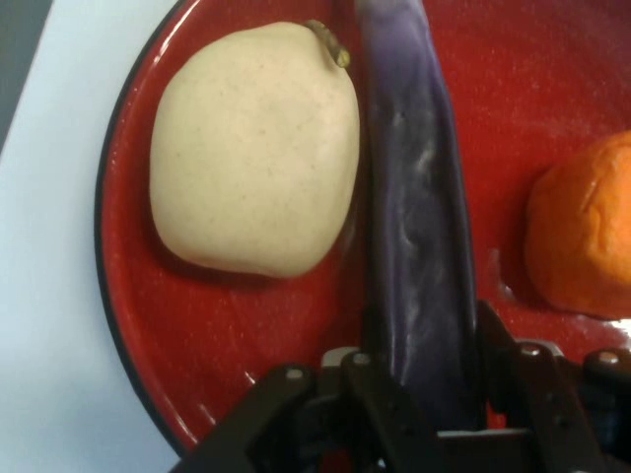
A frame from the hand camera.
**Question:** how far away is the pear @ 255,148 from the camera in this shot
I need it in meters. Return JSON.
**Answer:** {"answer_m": 0.173}

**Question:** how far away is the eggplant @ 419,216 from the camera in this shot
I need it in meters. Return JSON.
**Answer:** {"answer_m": 0.173}

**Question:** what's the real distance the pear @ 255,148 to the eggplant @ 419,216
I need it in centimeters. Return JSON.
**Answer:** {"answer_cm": 5.1}

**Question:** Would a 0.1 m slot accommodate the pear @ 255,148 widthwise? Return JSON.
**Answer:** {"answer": true}

